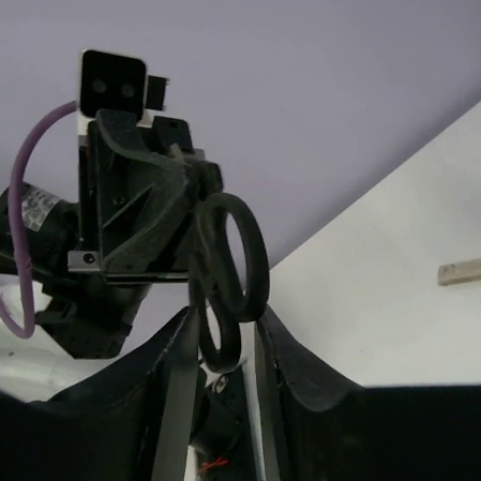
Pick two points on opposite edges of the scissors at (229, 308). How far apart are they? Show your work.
True size ≈ 5.8 cm
Opposite edges: (229, 194), (229, 372)
Apparent size = 372 - 194 = 178 px
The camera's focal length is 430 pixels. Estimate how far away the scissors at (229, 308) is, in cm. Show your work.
Depth = focal length * true size / apparent size = 430 * 5.8 / 178 = 14.0 cm
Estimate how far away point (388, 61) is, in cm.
57.9
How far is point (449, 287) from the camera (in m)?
0.443
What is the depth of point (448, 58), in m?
0.583
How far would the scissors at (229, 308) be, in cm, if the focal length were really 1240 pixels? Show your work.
Depth = focal length * true size / apparent size = 1240 * 5.8 / 178 = 40.4 cm
